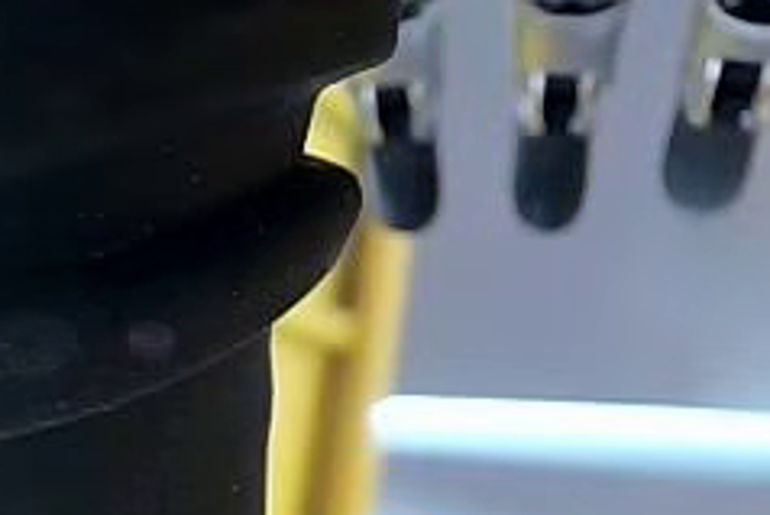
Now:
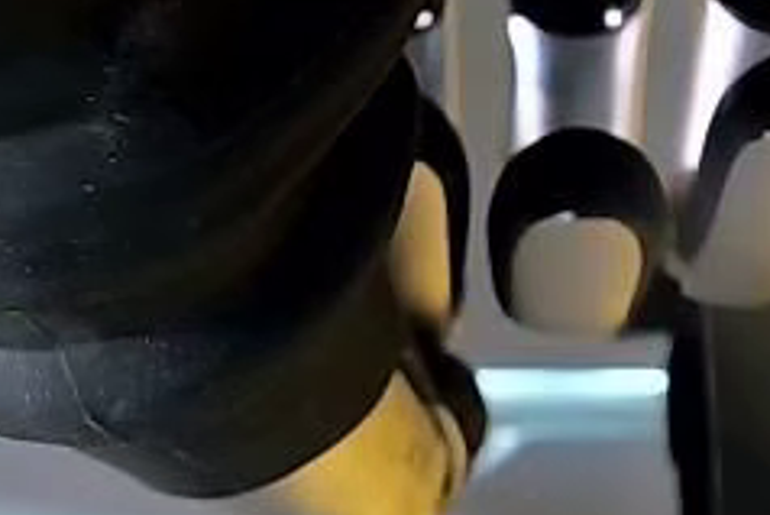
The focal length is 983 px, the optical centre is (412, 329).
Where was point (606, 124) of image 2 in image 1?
moved
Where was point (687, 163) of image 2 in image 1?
moved
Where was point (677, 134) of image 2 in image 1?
moved
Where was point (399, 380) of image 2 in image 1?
on the gripper
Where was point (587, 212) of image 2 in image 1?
moved
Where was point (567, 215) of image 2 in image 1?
moved
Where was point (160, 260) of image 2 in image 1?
on the gripper
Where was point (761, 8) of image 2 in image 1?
on the gripper
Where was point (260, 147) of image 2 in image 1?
on the gripper
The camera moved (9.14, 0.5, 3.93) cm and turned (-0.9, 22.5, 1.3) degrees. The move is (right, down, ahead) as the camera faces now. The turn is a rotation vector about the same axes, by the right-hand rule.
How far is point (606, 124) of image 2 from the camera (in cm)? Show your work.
Same point in image 1: it moved, so can't triangulate
Depth ≈ 12.6 cm
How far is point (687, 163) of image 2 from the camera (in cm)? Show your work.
Same point in image 1: it moved, so can't triangulate
Depth ≈ 12.6 cm
